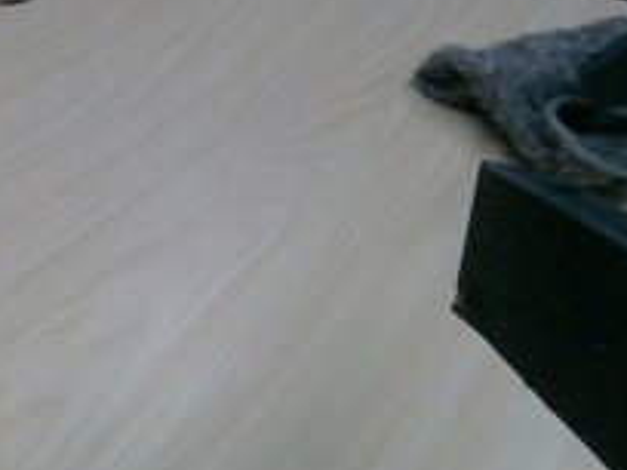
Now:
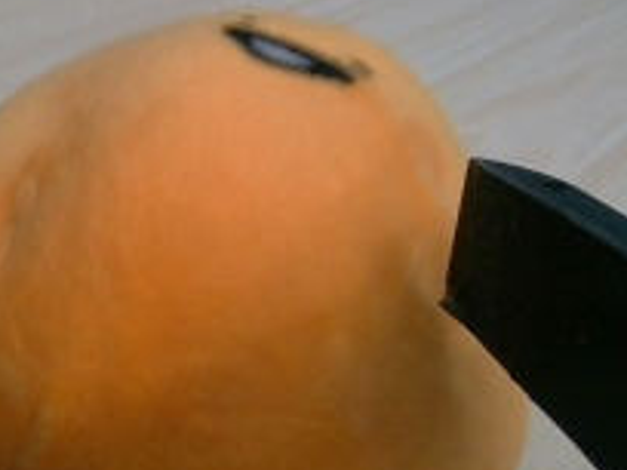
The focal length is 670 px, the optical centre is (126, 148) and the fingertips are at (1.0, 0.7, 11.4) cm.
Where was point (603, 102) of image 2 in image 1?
[215, 247]
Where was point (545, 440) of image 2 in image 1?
out of view
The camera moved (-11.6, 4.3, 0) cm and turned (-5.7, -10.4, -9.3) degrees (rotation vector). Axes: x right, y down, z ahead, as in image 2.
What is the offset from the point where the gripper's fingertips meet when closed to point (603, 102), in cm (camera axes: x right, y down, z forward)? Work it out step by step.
Same point in image 1: (215, 247)
Lens distortion: small
Corrected for the turn = (215, 247) rotated by (5.7, 10.4, 9.3) degrees = (329, 206)
Disparity in x = 329 - 603 = -274 px
Pixels from centre = 329 - 126 = 203 px
Depth = (focal length * move right - pixels from centre * move ahead) / disparity = (670 * (-11.6) - 203 * 0) / (-274) = (-7772 - 0) / (-274) = -7772 / (-274) = 28.4 cm
Right of the camera: about 20.5 cm
Down from the camera: about -1.9 cm
Offset = (right, down, depth) - fingertips = (20.5, -1.9, 28.4) - (1.0, 0.7, 11.4) = (19.5, -2.6, 17.0) cm
If I closed now, would that point be between the fingertips? no
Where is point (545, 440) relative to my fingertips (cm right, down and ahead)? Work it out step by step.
Same point in image 1: out of view, so can't triangulate
Depth: about 17.5 cm
Right of the camera: about 11.1 cm
Down from the camera: about 7.8 cm
Offset = (right, down, depth) - fingertips = (11.1, 7.8, 17.5) - (1.0, 0.7, 11.4) = (10.1, 7.1, 6.1) cm
If I closed now, would that point be between the fingertips? no
